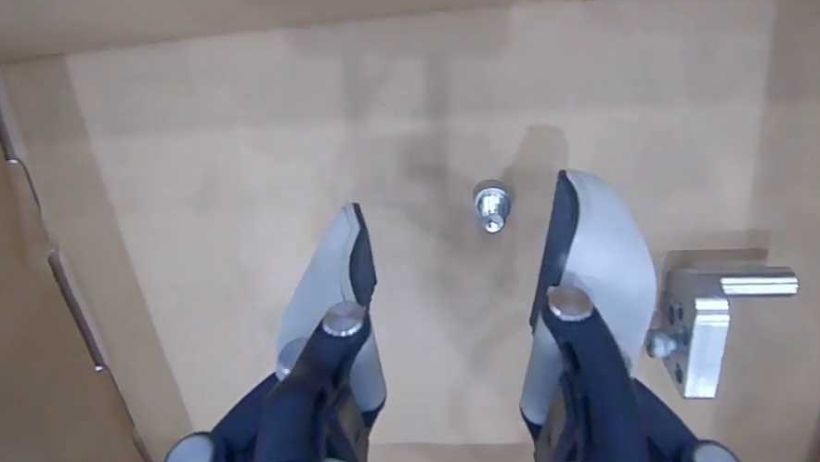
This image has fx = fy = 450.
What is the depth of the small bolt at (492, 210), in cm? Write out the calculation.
True span ≈ 1.7 cm
Edges: (492, 180), (492, 233)
Span in the image = 233 − 180 = 53 px
Distance = focal length × true span ÷ span in the image = 450 × 1.7 ÷ 53 = 14.4 cm
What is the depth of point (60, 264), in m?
0.166
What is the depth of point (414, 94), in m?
0.137
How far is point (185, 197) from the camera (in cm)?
15.3
